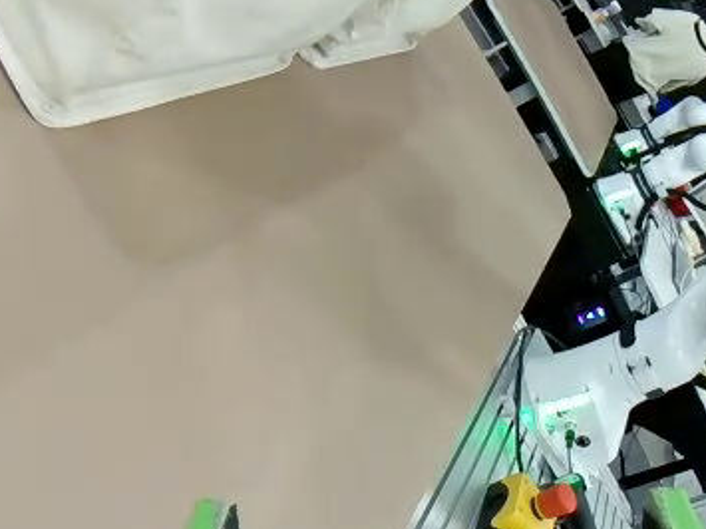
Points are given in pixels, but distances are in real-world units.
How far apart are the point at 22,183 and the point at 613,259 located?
5.866ft

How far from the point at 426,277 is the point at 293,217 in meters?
0.16

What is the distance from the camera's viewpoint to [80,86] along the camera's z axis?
1.148ft

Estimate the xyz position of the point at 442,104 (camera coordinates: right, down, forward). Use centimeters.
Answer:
(10.4, -19.2, 84.3)

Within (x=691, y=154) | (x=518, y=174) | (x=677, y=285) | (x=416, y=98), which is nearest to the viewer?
(x=416, y=98)

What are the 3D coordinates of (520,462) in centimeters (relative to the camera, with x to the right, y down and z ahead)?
(21.4, 25.5, 88.9)

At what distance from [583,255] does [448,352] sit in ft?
4.78

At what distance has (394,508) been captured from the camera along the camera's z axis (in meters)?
0.44

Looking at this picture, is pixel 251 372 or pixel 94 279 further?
pixel 251 372

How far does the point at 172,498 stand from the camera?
31.7 cm

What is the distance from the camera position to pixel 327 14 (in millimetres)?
480

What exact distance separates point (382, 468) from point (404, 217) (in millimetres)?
254

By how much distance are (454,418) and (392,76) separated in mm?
385

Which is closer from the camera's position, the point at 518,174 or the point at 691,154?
the point at 518,174

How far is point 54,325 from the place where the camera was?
1.016 feet

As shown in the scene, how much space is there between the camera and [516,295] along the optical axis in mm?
759

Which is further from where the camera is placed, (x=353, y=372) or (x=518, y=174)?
(x=518, y=174)

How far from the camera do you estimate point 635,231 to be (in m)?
1.97

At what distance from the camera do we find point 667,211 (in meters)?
2.32

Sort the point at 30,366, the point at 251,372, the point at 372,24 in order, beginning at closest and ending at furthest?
the point at 30,366, the point at 251,372, the point at 372,24

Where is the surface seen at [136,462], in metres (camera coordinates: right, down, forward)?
(-0.100, 0.088, 0.311)

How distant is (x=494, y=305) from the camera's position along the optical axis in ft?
2.31

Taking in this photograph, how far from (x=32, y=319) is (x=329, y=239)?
258 millimetres
